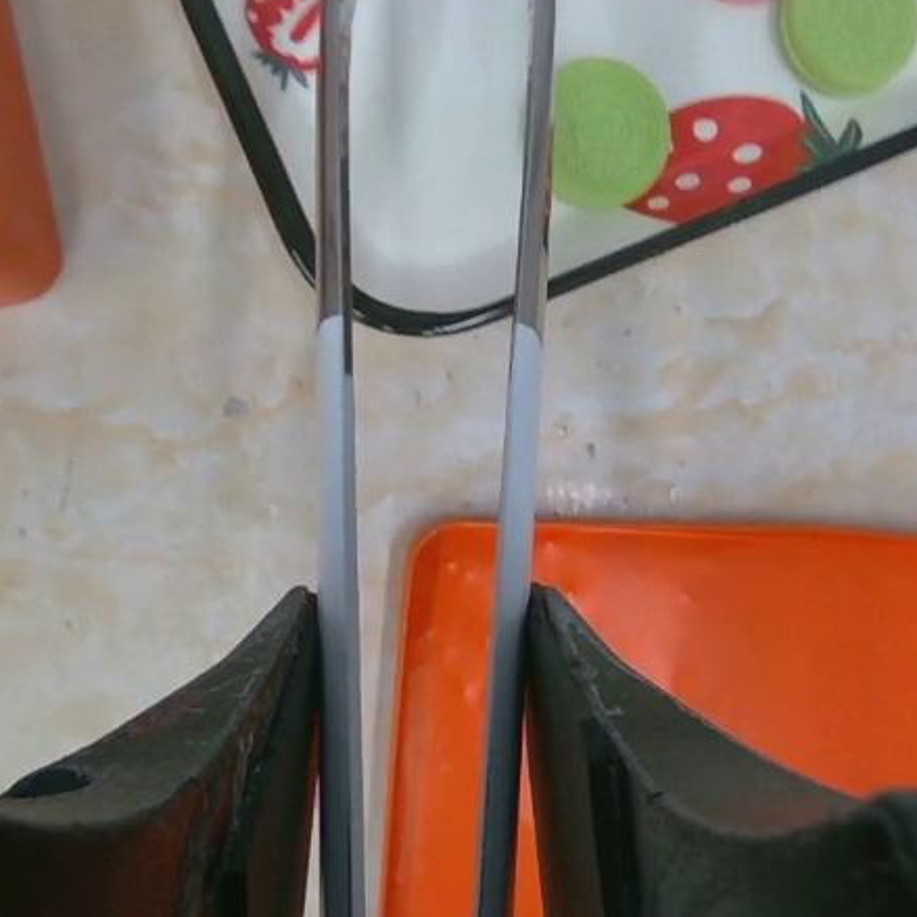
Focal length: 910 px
Where would the tray at (x=911, y=661) land, bottom or top, once the image is given a quarter-turn clockwise?
Answer: bottom
To slide the green cookie at (x=610, y=109) to the nearest side edge of the photo, which way should it move, left or right?
Answer: right
Quick one, camera's view: which side of the green cookie at (x=610, y=109) is farther from the gripper, right or left?
Answer: right
